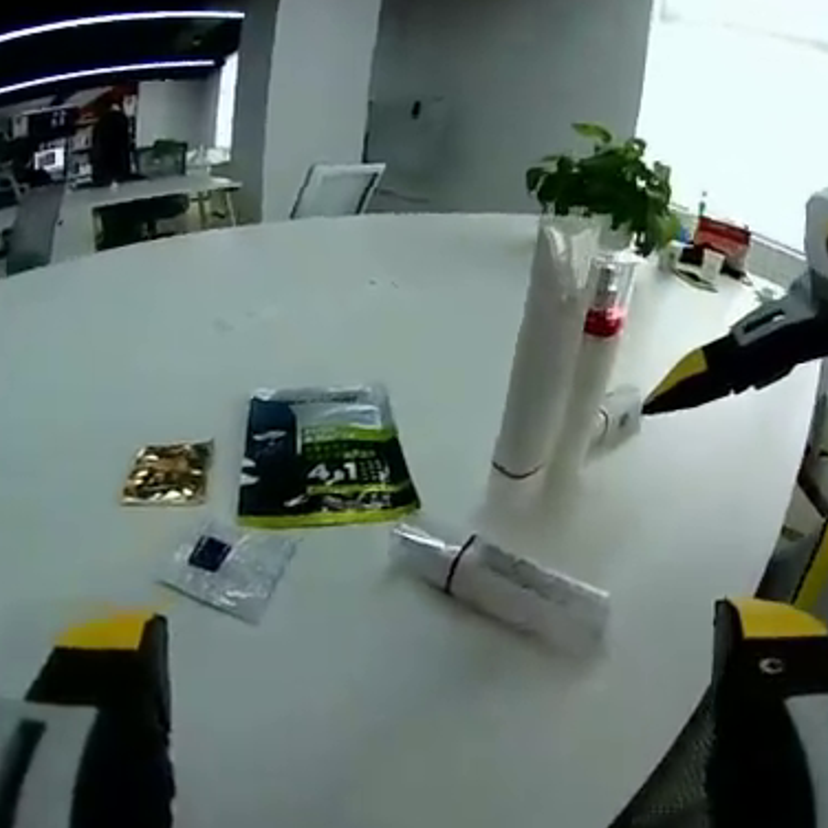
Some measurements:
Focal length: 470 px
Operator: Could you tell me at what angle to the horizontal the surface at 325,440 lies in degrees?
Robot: 2
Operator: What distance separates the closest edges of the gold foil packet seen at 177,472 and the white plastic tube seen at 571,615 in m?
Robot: 0.130
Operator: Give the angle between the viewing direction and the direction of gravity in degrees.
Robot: 57
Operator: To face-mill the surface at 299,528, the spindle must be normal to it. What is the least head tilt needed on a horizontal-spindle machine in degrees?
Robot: 90
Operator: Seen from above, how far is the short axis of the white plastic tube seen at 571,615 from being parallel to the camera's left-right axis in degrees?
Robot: 62
